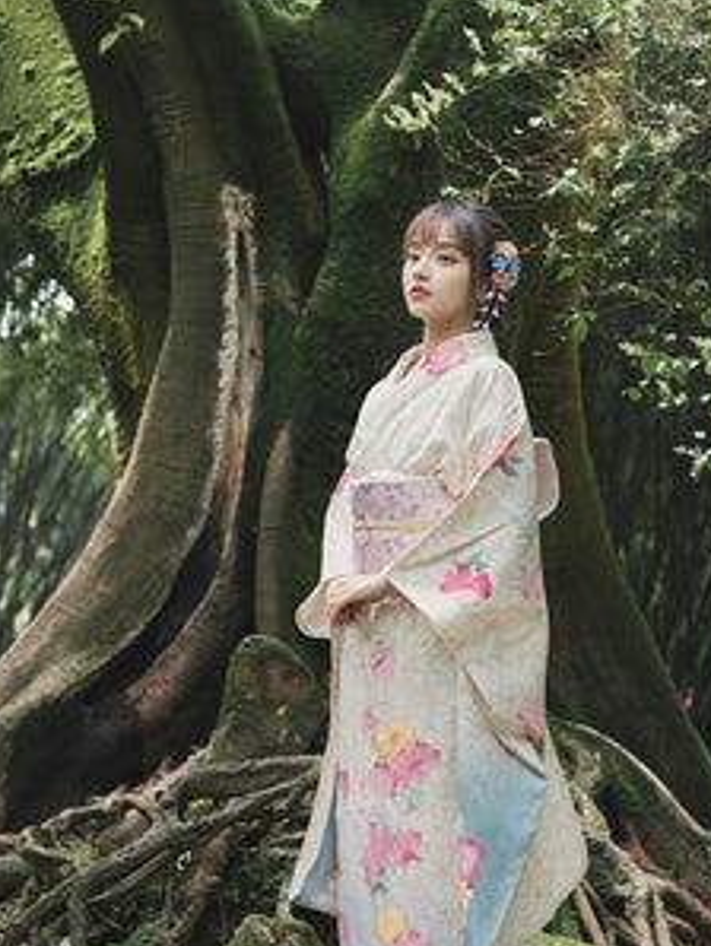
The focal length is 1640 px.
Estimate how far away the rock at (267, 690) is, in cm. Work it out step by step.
Endpoints: (267, 635), (267, 758)
Real size ≈ 30.7 cm
Apparent size = 758 - 635 = 123 px
Depth = focal length * real size / apparent size = 1640 * 30.7 / 123 = 409.3 cm
